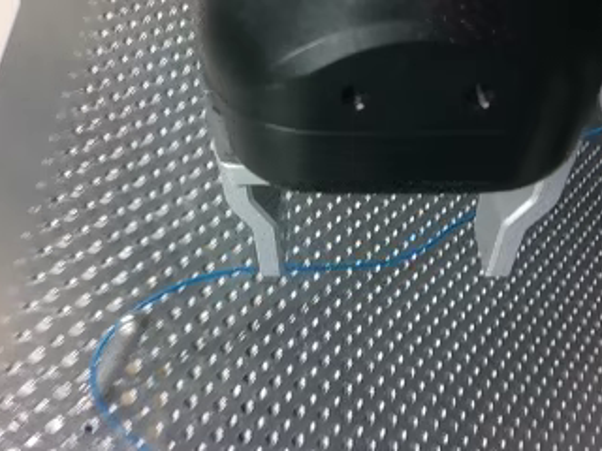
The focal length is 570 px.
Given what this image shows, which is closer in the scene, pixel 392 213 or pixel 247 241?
pixel 247 241

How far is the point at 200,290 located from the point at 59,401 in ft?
0.387

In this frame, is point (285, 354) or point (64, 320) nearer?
point (64, 320)

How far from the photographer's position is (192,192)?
46.7 cm

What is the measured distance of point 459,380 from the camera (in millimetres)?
489

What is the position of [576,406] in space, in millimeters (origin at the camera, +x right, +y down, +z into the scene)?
(264, 174, 529)

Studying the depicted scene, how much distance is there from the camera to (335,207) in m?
0.517

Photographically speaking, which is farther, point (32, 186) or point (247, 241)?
point (247, 241)

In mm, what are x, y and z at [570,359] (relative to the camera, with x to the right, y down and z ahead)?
(269, 134, 552)

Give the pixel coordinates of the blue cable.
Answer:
(348, 265)

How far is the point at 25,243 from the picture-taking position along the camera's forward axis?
0.399 meters

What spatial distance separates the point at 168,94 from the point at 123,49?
0.170ft

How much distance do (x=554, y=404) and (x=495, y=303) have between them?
10.7 cm

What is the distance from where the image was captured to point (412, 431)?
449 mm

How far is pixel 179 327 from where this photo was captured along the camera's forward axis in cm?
41.4

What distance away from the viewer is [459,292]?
53.3 cm

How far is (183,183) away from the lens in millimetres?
466

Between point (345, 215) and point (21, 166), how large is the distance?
25.7 centimetres
